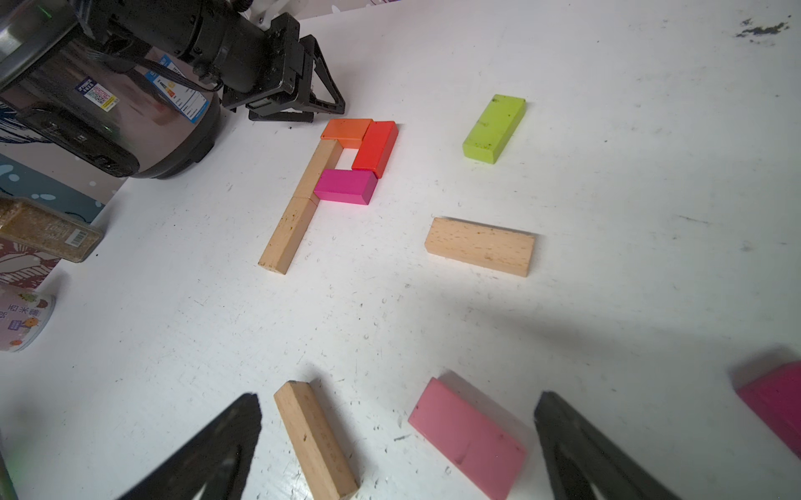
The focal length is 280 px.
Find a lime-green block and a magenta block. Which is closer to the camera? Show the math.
Lime-green block: at (495, 128), depth ≈ 24.5 cm
Magenta block: at (344, 186), depth ≈ 27.7 cm
Comparison: 24.5 < 27.7
Closer to the camera: lime-green block
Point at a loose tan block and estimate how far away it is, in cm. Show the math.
Location: (313, 437)
Opposite edges: (294, 449), (333, 434)
Apparent size = √((333 − 294)² + (449 − 434)²) = 42 px
True size ≈ 2.6 cm
Depth = focal length × true size / apparent size = 280 × 2.6 / 42 = 17.3 cm
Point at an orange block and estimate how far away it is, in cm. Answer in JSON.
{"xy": [346, 130], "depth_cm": 31.5}
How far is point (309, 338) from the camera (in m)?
0.233
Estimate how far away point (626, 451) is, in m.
0.144
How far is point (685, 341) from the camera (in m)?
0.155
